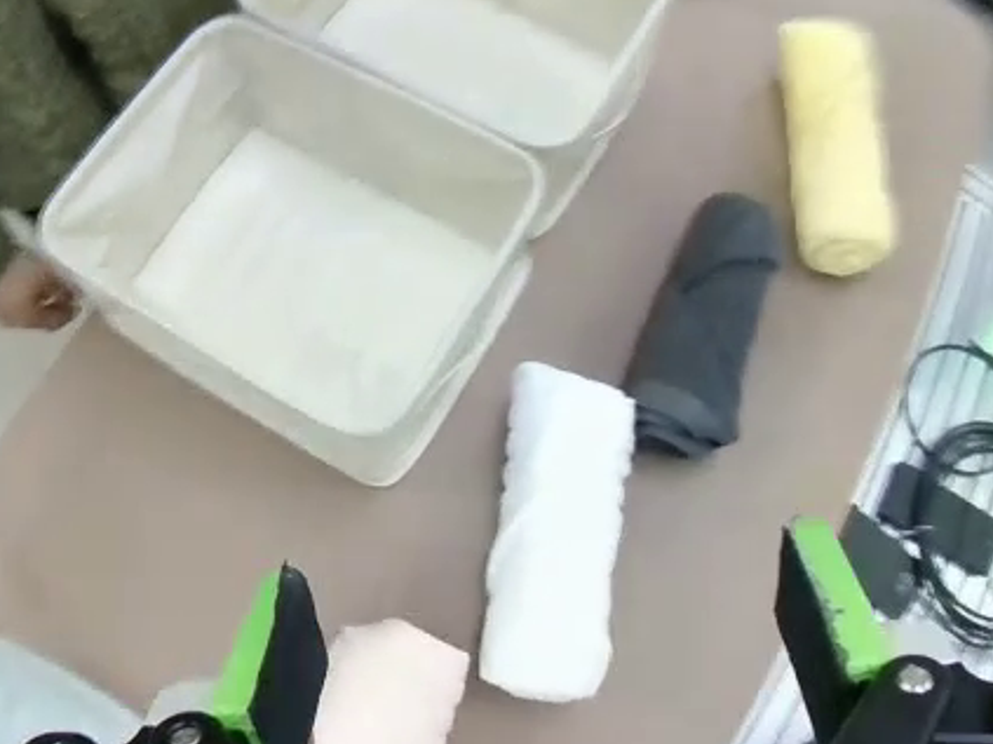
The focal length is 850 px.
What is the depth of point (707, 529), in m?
0.60
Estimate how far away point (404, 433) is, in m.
0.55
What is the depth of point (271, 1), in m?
0.63
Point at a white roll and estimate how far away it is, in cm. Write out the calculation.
Location: (569, 444)
Edge pixels: (540, 700), (574, 376)
Size in pixels = sqrt((574 - 540)^2 + (700 - 376)^2) = 326 px
Physical size: about 21.1 cm
Distance = focal length * physical size / size in pixels = 850 * 21.1 / 326 = 55.0 cm
